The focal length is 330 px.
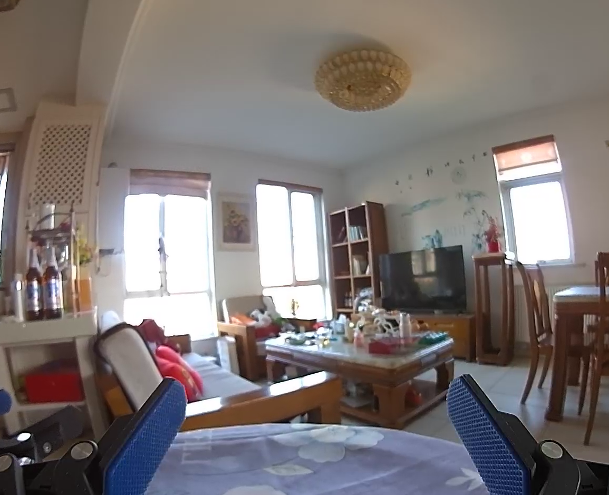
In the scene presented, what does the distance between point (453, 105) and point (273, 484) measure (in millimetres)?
3671

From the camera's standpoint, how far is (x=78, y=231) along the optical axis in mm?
1591

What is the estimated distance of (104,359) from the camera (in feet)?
2.80

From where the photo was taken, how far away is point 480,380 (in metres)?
2.29

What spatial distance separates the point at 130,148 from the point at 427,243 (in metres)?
3.79

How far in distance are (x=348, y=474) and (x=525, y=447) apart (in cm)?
30.0

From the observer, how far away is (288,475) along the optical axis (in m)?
0.29

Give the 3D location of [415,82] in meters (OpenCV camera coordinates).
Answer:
(1.012, -1.586, 2.673)

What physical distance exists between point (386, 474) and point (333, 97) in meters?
2.82

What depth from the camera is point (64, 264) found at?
3.717 ft

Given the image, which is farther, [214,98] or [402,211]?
[402,211]

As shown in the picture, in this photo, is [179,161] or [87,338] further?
[179,161]

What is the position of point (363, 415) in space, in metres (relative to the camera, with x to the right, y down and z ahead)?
(0.366, 1.039, 1.821)

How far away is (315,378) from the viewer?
1.18 m

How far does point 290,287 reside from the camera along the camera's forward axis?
4387 millimetres

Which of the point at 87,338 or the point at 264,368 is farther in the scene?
the point at 264,368

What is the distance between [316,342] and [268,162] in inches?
110.70

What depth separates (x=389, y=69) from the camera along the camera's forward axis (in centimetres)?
222.7

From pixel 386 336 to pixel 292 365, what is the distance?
756 mm

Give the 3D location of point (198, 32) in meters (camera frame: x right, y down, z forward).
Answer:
(-0.736, -1.539, 1.848)

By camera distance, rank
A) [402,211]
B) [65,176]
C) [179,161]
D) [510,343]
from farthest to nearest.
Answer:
[402,211] > [179,161] > [510,343] > [65,176]

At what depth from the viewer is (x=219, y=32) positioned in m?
1.89

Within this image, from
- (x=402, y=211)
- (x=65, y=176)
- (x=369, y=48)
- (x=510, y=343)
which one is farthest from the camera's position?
(x=402, y=211)
